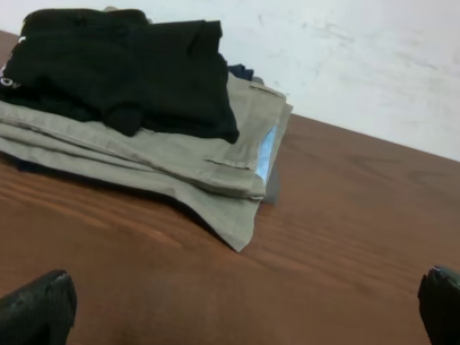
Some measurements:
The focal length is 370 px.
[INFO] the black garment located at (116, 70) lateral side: left
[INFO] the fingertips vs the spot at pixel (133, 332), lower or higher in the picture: higher
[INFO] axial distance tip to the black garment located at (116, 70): 26.3 cm
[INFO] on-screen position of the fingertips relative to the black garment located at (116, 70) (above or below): below
